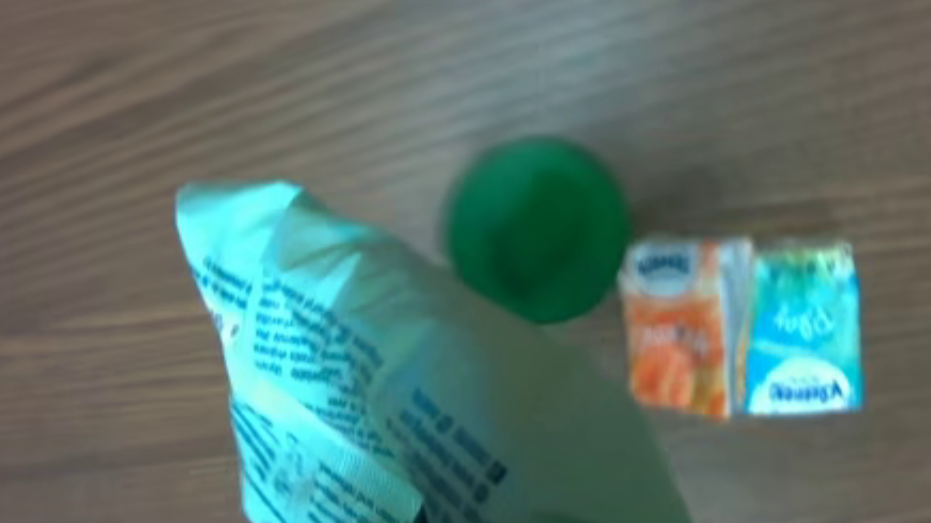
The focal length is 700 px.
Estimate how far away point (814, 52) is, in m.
0.298
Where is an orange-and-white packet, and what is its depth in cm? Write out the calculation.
Pixel: (686, 274)
Edge pixels: (627, 321), (742, 330)
Size in pixels = √((742 − 627)² + (330 − 321)²) = 115 px
Real size ≈ 4.9 cm
Depth = focal length × real size ÷ size in pixels = 700 × 4.9 ÷ 115 = 29.8 cm
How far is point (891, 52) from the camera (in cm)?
29.6
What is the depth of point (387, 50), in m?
0.310
